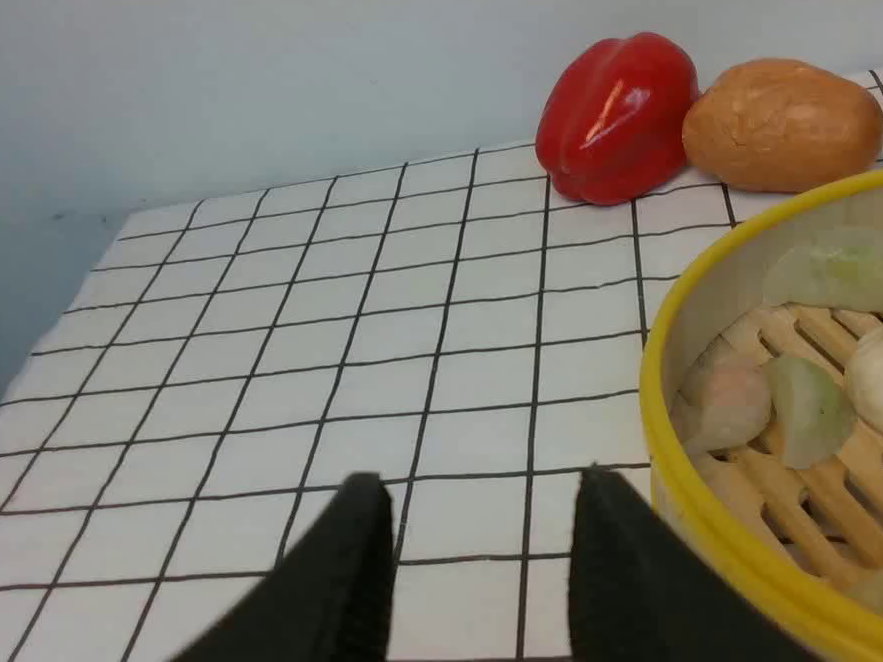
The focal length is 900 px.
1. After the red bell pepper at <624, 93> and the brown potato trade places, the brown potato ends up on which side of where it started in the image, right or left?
left
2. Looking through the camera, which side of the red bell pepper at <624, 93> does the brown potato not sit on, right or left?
left
